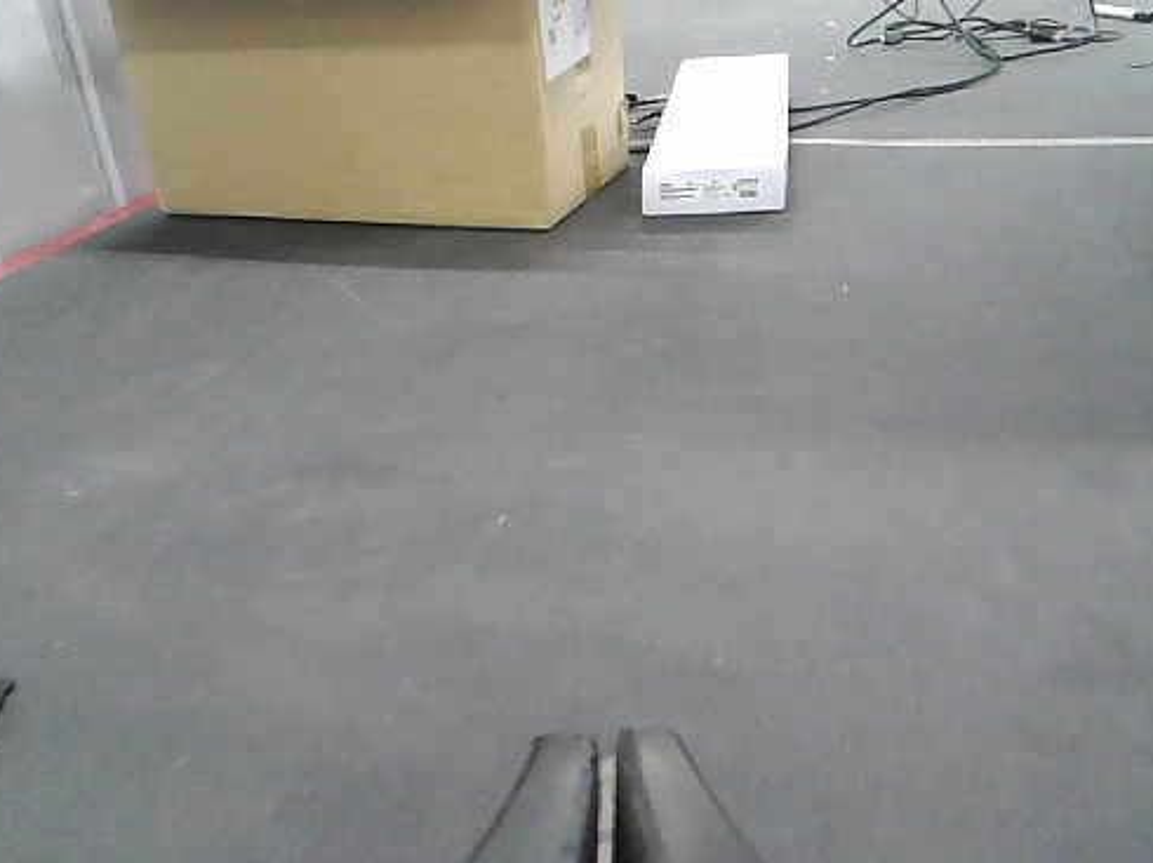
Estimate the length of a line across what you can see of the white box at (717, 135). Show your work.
Physical size ≈ 13.8 cm
Edges: (655, 137), (787, 134)
Apparent size = √((787 - 655)² + (137 - 134)²) = 132 px
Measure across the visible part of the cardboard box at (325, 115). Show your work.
Physical size ≈ 51.3 cm
Edges: (137, 115), (627, 115)
Apparent size = 627 - 137 = 490 px
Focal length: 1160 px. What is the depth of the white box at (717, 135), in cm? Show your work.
Depth = focal length · physical size / apparent size = 1160 · 13.8 / 132 = 121.3 cm
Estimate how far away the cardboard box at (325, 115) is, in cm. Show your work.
Depth = focal length · physical size / apparent size = 1160 · 51.3 / 490 = 121.4 cm
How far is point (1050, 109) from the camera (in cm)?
138.5
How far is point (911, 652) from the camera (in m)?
0.53
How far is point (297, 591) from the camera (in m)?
0.61
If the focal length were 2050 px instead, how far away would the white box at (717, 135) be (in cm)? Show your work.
Depth = focal length · physical size / apparent size = 2050 · 13.8 / 132 = 214.3 cm
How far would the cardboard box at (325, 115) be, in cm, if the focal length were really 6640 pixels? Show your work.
Depth = focal length · physical size / apparent size = 6640 · 51.3 / 490 = 695.2 cm
